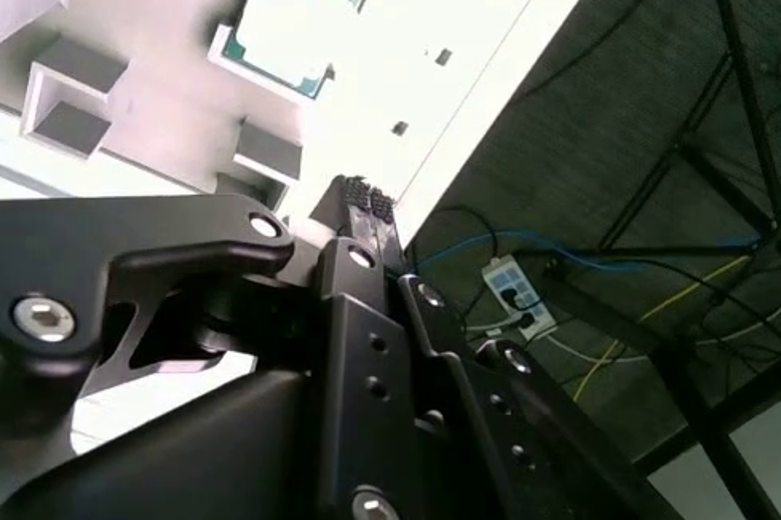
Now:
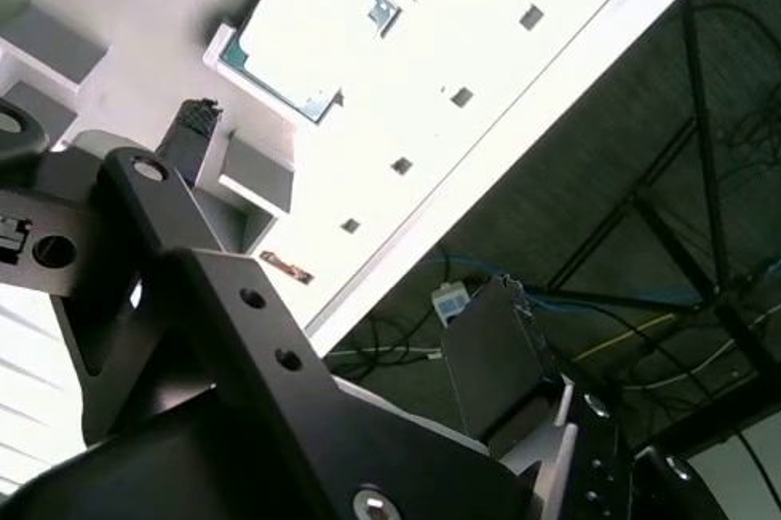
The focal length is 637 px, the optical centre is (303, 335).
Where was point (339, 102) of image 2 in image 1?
[331, 77]
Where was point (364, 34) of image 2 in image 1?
[342, 12]
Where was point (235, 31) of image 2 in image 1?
[231, 28]
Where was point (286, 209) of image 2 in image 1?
[297, 178]
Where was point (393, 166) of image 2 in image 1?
[393, 130]
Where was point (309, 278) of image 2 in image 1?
hidden
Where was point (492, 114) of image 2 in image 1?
[474, 70]
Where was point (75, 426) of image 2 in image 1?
[144, 409]
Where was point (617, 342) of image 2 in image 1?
[683, 296]
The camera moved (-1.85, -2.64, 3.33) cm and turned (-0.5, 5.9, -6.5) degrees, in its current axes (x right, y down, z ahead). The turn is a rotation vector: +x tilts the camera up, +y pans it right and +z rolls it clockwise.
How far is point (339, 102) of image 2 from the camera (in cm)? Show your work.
Match in image 1: (331, 77)
Lens distortion: small
With the camera's turn undone = (331, 77) rotated by (0.5, -5.9, 6.5) degrees = (295, 72)
Shift in x = 295 - 339 = -44 px
Pixels from centre = 295 - 303 = -8 px
Depth = (focal length · move right - pixels from centre · move ahead) / shift = (637 · (-1.85) - (-8) · 3.33) / (-44) = (-1178.45 - (-26.64)) / (-44) = -1151.81 / (-44) = 26.2 cm
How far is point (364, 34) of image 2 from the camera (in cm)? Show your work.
Match in image 1: (342, 12)
Lens distortion: small
With the camera's turn undone = (342, 12) rotated by (0.5, -5.9, 6.5) degrees = (313, 9)
Shift in x = 313 - 364 = -51 px
Pixels from centre = 313 - 303 = 10 px
Depth = (focal length · move right - pixels from centre · move ahead) / shift = (637 · (-1.85) - 10 · 3.33) / (-51) = (-1178.45 - 33.3) / (-51) = -1211.75 / (-51) = 23.8 cm
